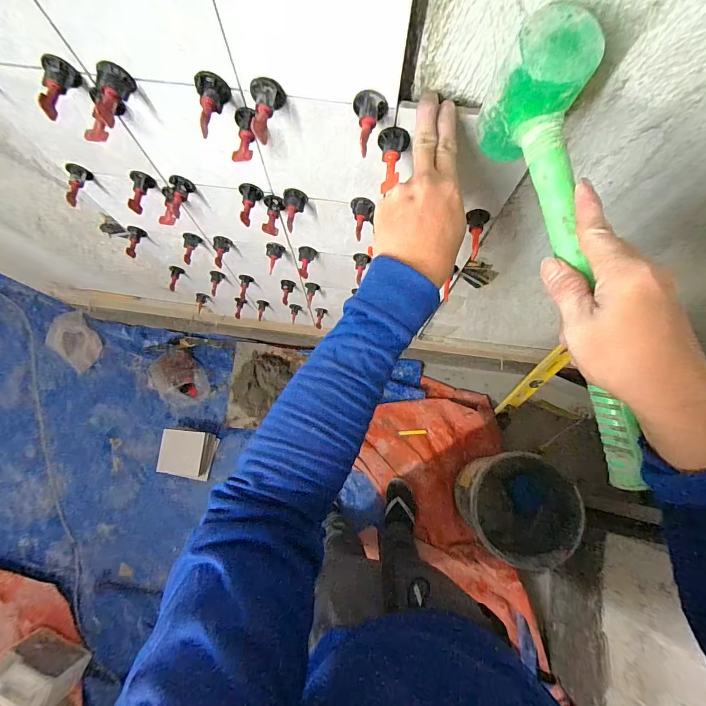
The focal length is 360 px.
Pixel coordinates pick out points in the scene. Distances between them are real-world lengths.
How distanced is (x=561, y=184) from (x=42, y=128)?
1.902 ft

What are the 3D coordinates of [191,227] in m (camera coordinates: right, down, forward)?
(-0.286, -0.221, 0.647)

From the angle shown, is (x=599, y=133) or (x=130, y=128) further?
(x=130, y=128)

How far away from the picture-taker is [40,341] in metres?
1.51

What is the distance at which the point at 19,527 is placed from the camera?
4.289 ft

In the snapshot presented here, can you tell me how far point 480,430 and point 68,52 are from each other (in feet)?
4.58

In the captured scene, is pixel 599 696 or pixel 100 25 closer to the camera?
pixel 100 25

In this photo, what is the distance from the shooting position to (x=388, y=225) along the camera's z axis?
0.33 m

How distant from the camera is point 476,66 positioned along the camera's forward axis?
0.33 meters

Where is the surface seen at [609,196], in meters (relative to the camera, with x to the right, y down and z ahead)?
(0.313, -0.189, 0.452)

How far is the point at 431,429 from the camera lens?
1.40 metres

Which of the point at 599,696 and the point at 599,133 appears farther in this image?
the point at 599,696

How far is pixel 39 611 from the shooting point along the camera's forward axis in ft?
4.14

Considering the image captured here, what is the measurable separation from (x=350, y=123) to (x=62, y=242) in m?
0.79

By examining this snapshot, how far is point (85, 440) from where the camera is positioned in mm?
1408

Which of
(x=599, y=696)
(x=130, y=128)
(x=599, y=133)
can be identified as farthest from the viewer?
(x=599, y=696)

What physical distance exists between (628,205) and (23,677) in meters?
1.86

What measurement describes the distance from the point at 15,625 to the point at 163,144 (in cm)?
176.4

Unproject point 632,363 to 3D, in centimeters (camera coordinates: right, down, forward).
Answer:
(17.7, 0.7, 23.3)

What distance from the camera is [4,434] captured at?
4.681 feet

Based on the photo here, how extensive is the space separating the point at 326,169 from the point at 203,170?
0.17 meters

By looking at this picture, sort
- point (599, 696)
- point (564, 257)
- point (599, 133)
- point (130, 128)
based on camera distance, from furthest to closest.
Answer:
point (599, 696)
point (130, 128)
point (599, 133)
point (564, 257)

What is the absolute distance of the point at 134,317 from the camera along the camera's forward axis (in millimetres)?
1405
